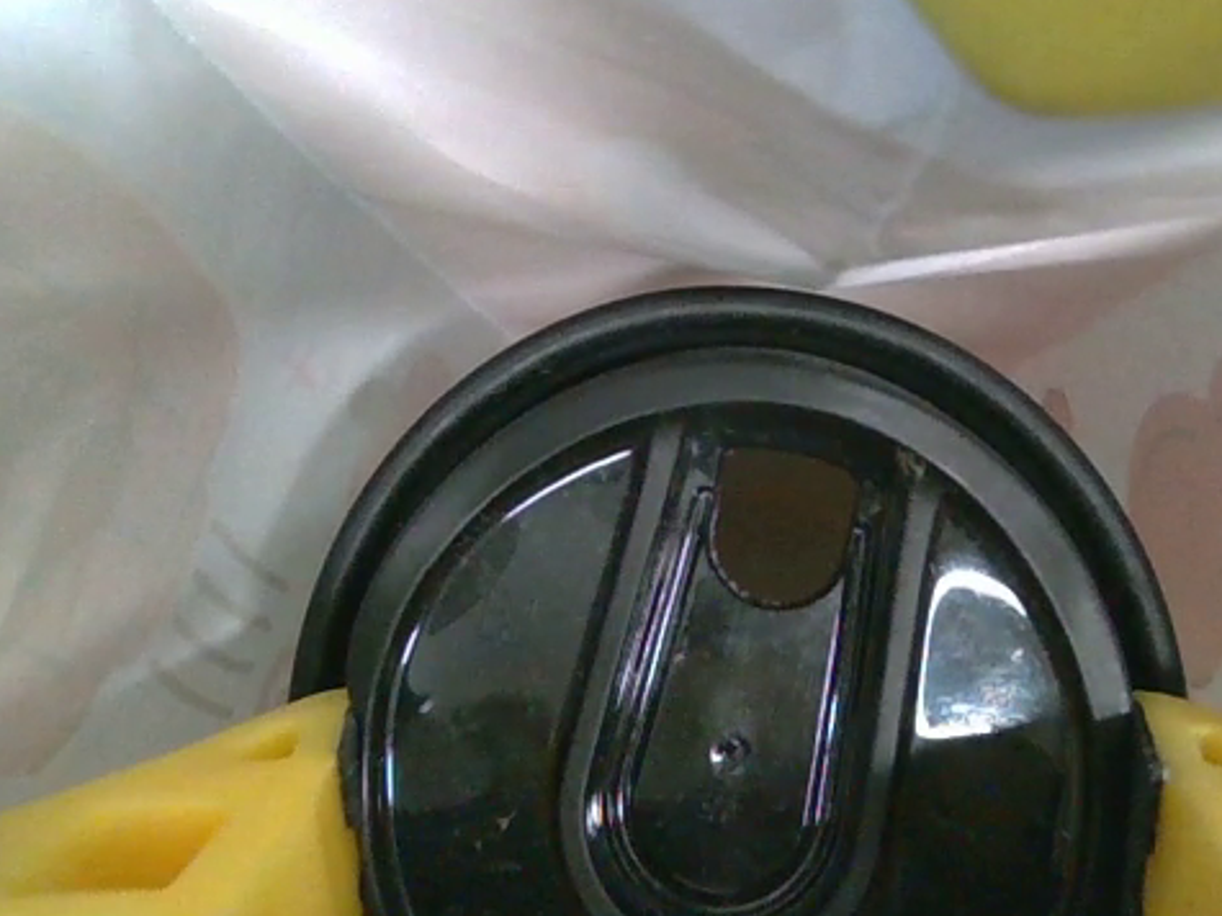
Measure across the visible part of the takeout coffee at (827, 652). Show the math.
True size: about 7.8 cm
Endpoints: (299, 652), (1176, 652)
Size in the image = 1176 - 299 = 877 px
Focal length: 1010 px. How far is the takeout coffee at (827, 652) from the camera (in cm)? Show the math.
Distance = focal length * true size / size in the image = 1010 * 7.8 / 877 = 9.0 cm
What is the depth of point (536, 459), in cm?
8.5
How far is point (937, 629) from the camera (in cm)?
8.6
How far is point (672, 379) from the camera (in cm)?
8.7
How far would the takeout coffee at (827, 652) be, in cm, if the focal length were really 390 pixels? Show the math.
Distance = focal length * true size / size in the image = 390 * 7.8 / 877 = 3.5 cm
